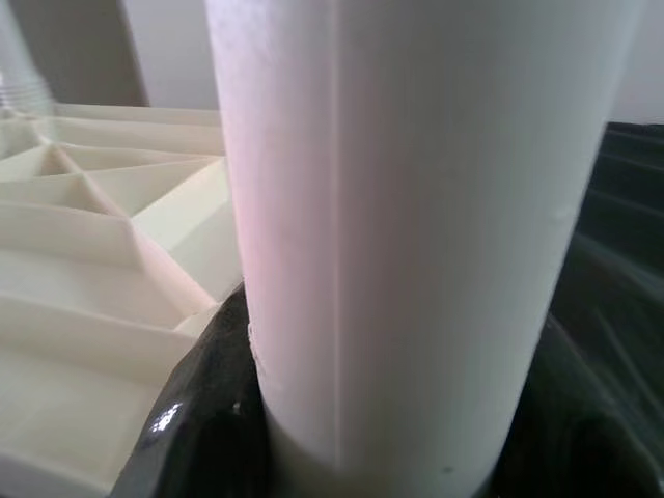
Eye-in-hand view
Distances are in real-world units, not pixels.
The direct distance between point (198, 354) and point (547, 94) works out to 5.7cm.
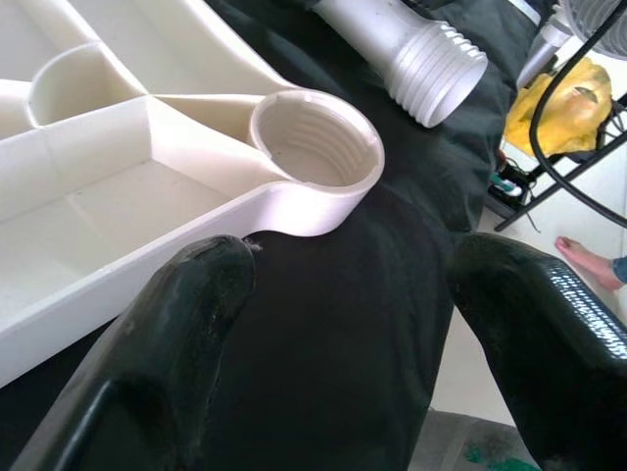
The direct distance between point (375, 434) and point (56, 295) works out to 11.9cm.
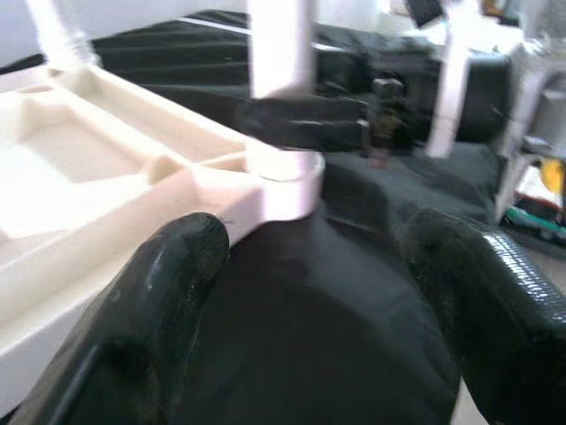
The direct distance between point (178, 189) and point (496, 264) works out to 21.3cm.
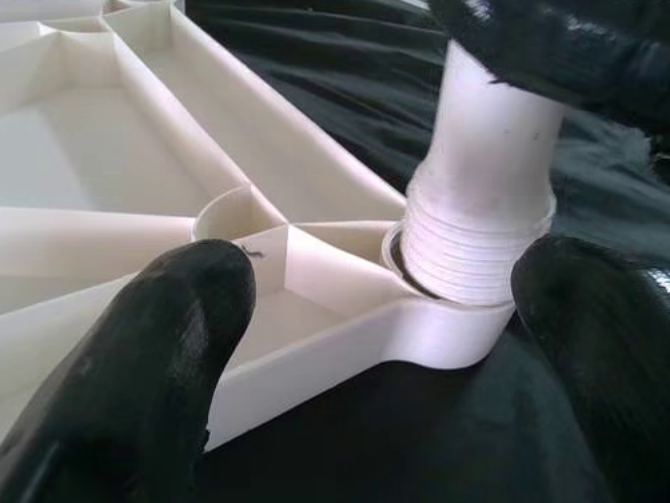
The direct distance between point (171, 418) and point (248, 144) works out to 23.7cm.
